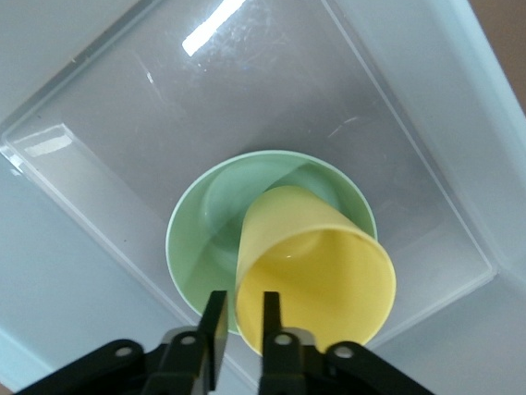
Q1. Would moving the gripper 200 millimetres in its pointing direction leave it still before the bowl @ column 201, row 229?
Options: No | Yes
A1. No

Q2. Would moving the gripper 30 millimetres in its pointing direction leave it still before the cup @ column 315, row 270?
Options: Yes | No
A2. Yes

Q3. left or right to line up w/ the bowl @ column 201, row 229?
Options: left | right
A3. left

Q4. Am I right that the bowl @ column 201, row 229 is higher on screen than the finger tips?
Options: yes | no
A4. yes

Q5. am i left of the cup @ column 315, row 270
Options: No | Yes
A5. Yes

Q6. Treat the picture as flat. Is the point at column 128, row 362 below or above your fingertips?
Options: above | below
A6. below

